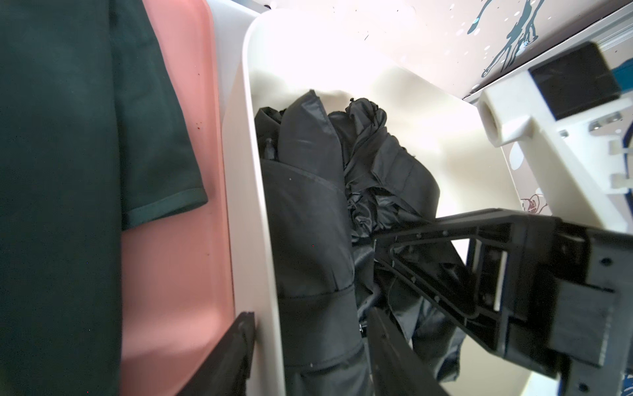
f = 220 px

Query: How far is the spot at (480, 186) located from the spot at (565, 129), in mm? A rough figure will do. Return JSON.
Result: {"estimate_mm": 254}
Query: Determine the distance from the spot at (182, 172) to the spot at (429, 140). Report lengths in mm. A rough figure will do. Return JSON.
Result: {"estimate_mm": 332}
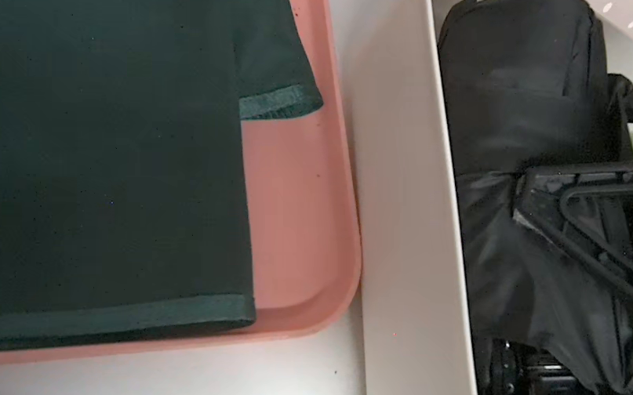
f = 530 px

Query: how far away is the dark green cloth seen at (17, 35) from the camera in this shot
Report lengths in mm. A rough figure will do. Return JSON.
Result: {"estimate_mm": 197}
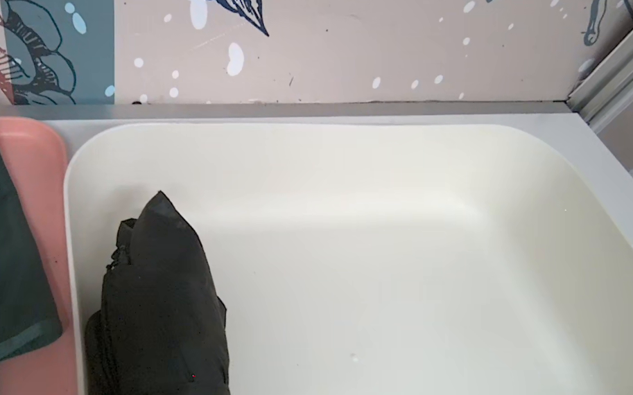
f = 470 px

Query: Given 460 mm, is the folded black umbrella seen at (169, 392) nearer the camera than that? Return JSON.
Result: {"estimate": true}
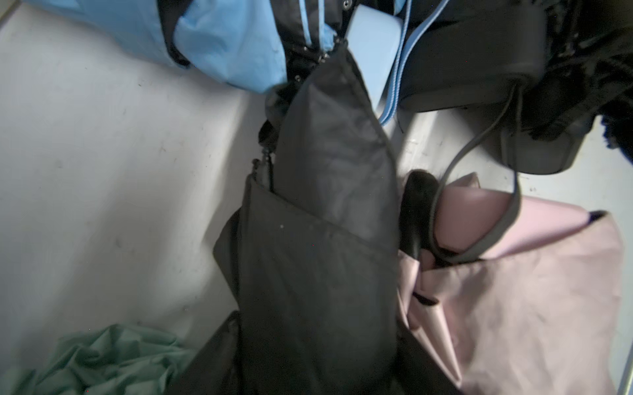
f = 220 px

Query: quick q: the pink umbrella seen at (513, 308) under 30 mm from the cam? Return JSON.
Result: {"estimate": false}
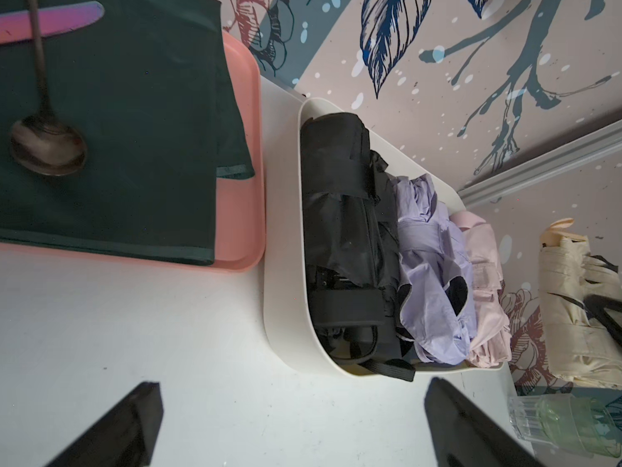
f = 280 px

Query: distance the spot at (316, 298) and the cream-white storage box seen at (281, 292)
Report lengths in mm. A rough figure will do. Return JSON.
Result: {"estimate_mm": 42}
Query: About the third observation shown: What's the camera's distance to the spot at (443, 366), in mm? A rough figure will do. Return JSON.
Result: {"estimate_mm": 343}
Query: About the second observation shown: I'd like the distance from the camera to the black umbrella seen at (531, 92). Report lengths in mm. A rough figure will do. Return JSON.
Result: {"estimate_mm": 172}
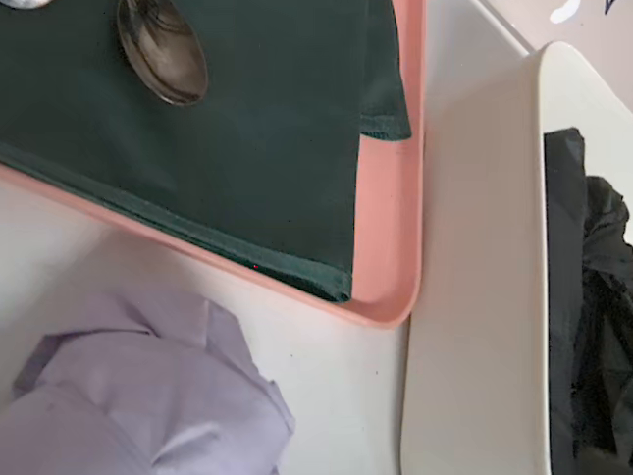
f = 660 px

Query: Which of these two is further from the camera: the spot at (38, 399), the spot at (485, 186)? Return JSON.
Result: {"estimate": "spot at (485, 186)"}
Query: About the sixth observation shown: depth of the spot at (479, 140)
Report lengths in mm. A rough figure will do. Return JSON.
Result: {"estimate_mm": 342}
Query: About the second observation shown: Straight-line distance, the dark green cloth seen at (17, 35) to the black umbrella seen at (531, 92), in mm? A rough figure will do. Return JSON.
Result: {"estimate_mm": 175}
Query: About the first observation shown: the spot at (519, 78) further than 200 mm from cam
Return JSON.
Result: {"estimate": false}
